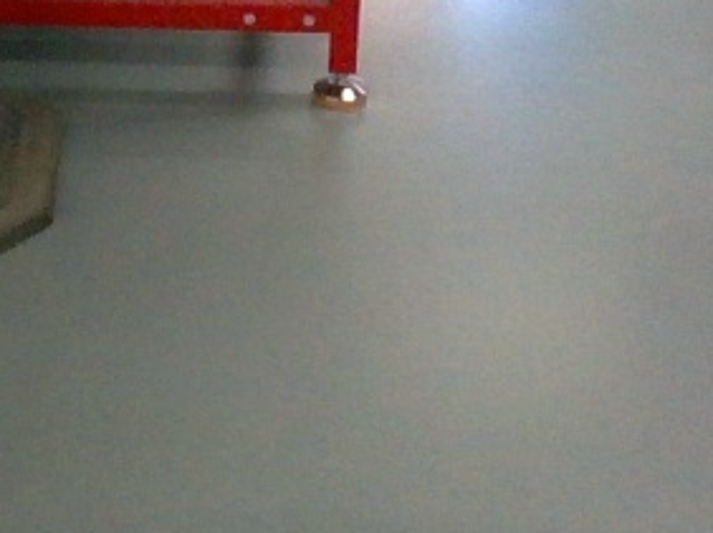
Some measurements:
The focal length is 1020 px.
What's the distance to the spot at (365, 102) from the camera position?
around 145.5 cm
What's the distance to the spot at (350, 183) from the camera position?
around 126.6 cm
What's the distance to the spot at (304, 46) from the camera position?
around 161.7 cm
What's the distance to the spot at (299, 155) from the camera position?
around 131.5 cm
